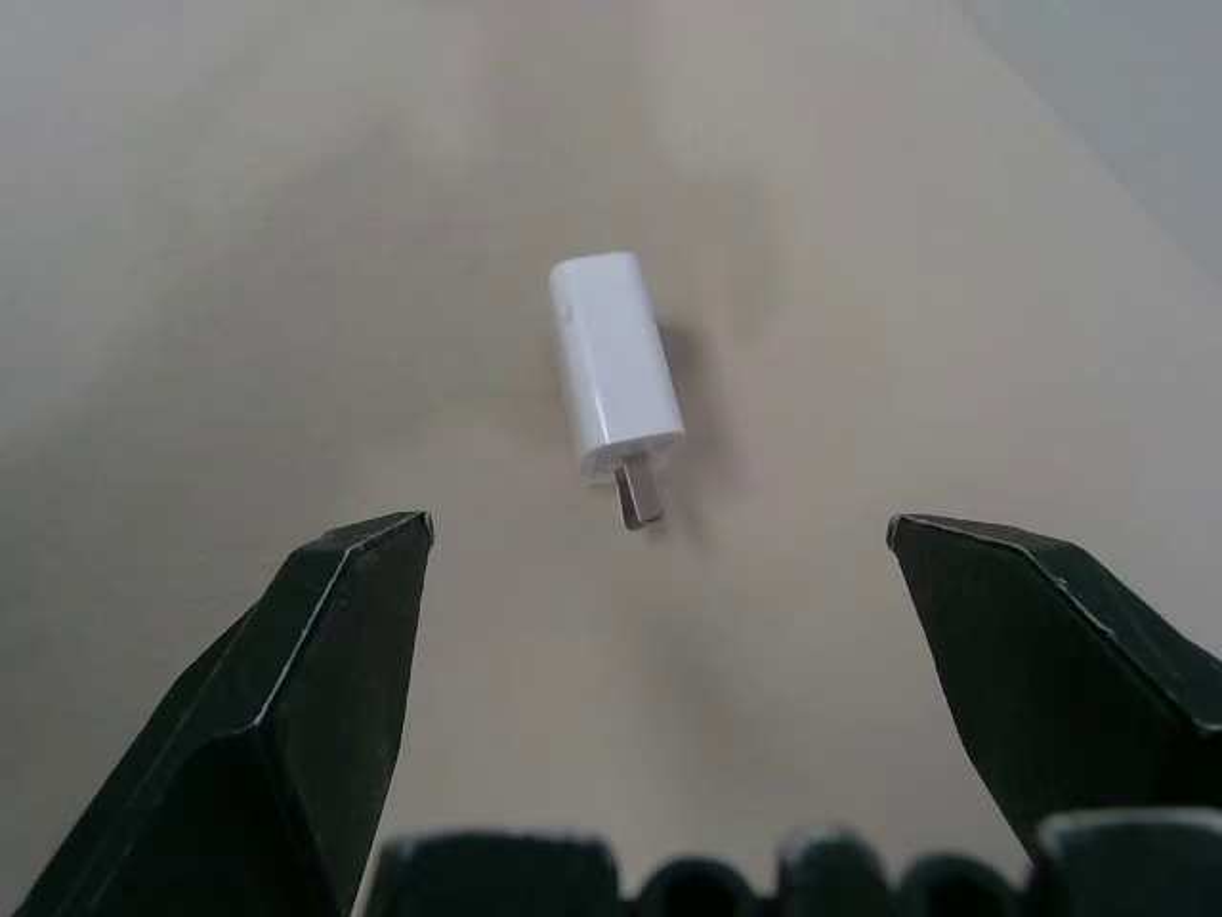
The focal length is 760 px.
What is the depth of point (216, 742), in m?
0.057
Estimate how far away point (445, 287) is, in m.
0.214
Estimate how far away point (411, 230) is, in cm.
21.8
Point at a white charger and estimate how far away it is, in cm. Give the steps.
Location: (625, 419)
Edges: (592, 257), (647, 522)
Apparent size = sqrt((647 - 592)**2 + (522 - 257)**2) = 271 px
Physical size ~ 6.6 cm
Distance from the camera = focal length * physical size / apparent size = 760 * 6.6 / 271 = 18.5 cm
